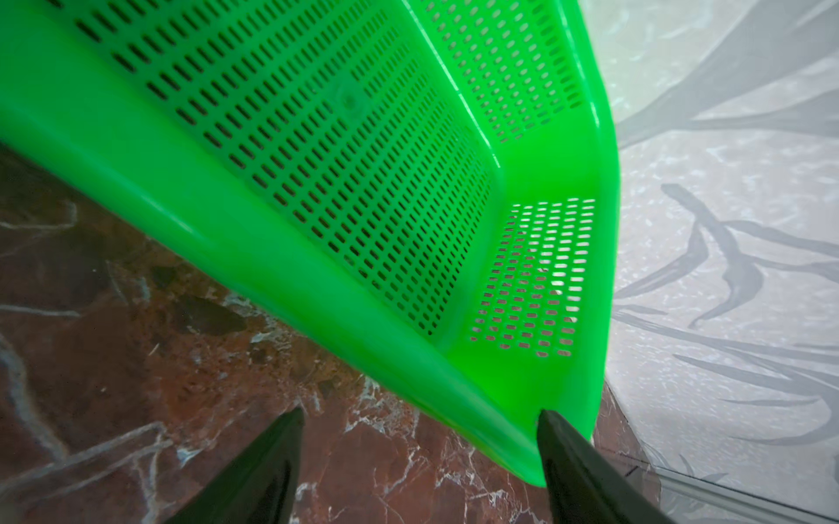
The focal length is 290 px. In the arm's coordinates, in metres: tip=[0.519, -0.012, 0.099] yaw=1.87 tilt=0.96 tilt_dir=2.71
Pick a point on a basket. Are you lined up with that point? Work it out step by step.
Basket: pixel (368, 155)
Where the gripper would land if lowered vertically: (308, 387)
Offset right in the picture ≈ 0.026 m
Offset up in the picture ≈ 0.127 m
Picture right, in the arm's axes = (cos(yaw), sin(yaw)) = (cos(1.87), sin(1.87)) = (-0.295, 0.956)
Picture up, in the arm's axes = (-sin(yaw), cos(yaw)) = (-0.956, -0.295)
Move = offset right · picture right + offset up · picture up = 0.026 · (-0.295, 0.956) + 0.127 · (-0.956, -0.295) = (-0.129, -0.013) m
Goal = tip + move = (0.519, -0.012) + (-0.129, -0.013) = (0.390, -0.025) m
Length of the move = √((-0.129)² + (-0.013)²) = 0.130 m
Lined up (within 0.02 m)? 0.130 ≥ 0.02, so no
